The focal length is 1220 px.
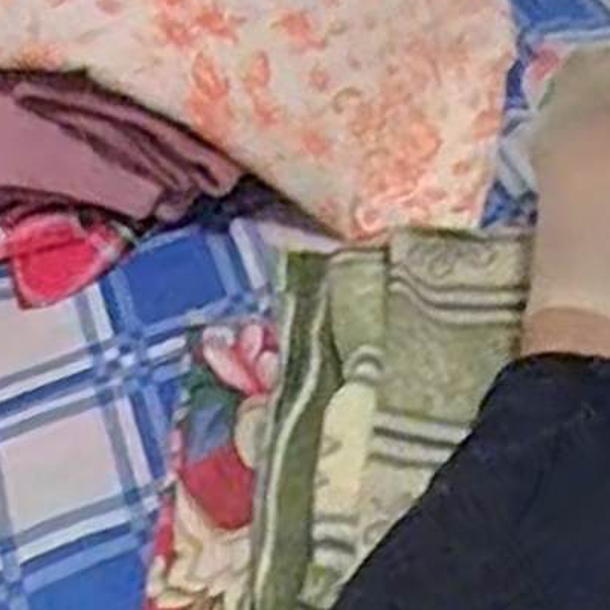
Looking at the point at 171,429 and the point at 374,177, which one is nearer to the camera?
the point at 171,429

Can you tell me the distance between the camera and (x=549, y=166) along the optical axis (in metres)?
0.716

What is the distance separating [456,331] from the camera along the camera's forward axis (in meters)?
0.753

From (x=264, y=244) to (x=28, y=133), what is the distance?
0.178 m

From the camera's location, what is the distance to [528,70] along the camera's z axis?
41.19 inches

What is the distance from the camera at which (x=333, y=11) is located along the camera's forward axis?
856 mm

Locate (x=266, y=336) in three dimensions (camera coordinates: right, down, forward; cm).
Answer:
(-2.4, 1.9, 75.5)

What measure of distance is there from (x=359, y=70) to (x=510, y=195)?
14.7 cm

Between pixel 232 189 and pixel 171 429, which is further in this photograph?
pixel 232 189

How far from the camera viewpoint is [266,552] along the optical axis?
63.2 cm

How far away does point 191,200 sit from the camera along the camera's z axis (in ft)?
2.744

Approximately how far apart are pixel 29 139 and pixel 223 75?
0.453 feet

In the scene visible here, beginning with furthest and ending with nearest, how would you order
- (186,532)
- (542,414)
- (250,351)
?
(250,351)
(186,532)
(542,414)

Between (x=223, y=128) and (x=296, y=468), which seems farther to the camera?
(x=223, y=128)

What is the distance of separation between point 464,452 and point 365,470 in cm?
7.2

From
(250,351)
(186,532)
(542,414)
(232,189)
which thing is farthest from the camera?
(232,189)

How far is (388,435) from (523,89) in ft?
1.451

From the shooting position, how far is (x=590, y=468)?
533mm

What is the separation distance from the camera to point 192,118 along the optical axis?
0.783 m

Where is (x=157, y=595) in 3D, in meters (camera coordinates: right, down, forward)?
(-0.076, 0.148, 0.641)

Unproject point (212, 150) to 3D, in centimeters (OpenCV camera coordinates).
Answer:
(-6.1, -10.2, 80.1)

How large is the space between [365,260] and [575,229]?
14.2 cm

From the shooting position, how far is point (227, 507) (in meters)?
0.670
